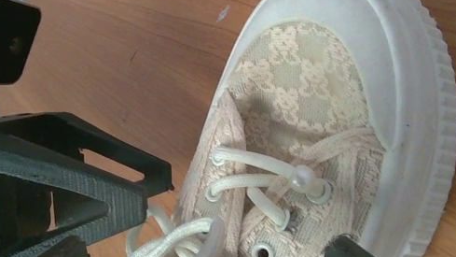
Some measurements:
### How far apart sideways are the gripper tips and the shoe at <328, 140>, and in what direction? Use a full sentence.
Relative to the jaws, the side-to-side position of the shoe at <328, 140> is 0.042 metres to the right.

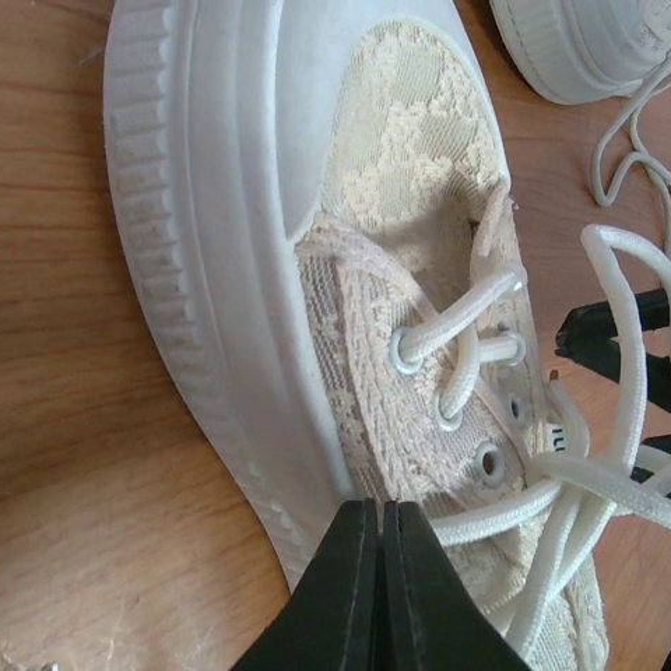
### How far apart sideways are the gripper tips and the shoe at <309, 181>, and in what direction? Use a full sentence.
Relative to the jaws, the side-to-side position of the shoe at <309, 181> is 0.012 metres to the left.

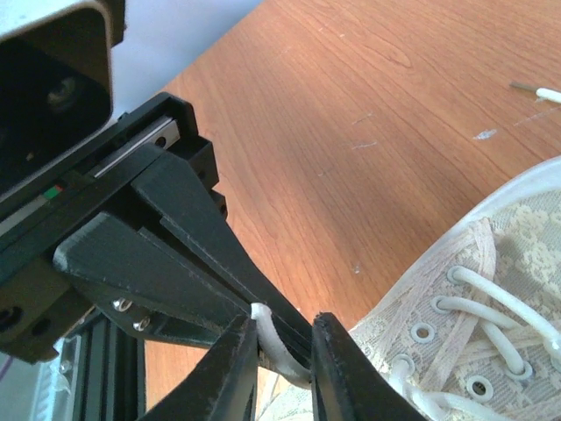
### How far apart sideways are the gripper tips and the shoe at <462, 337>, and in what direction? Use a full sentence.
Relative to the jaws, the side-to-side position of the shoe at <462, 337> is 0.069 metres to the right.

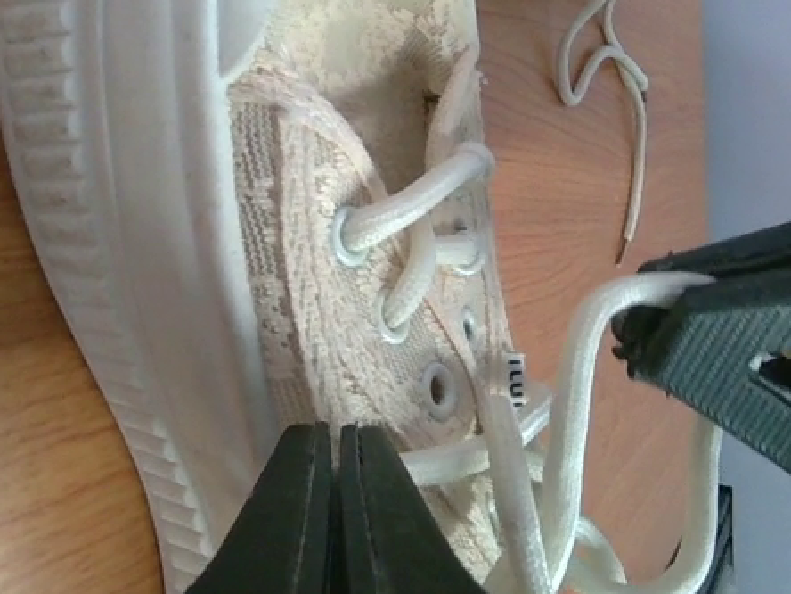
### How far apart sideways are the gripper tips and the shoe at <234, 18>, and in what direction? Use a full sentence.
Relative to the jaws, the side-to-side position of the shoe at <234, 18> is 0.014 metres to the left.

